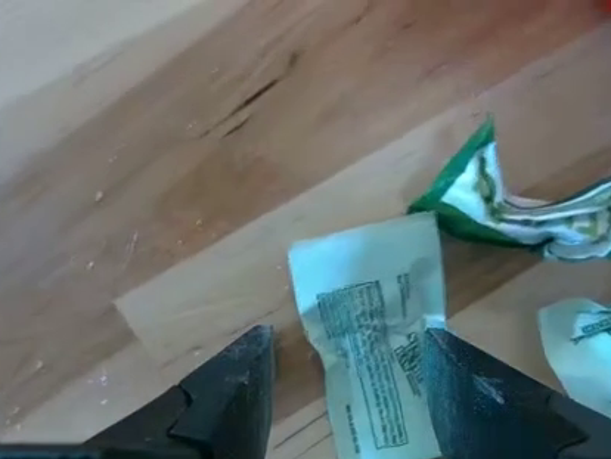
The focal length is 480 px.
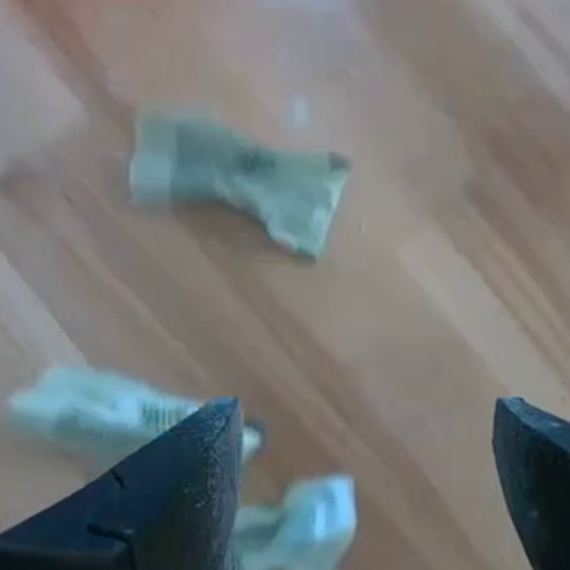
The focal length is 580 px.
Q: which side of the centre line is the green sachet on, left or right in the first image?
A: right
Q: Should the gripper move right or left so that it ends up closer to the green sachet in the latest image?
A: left
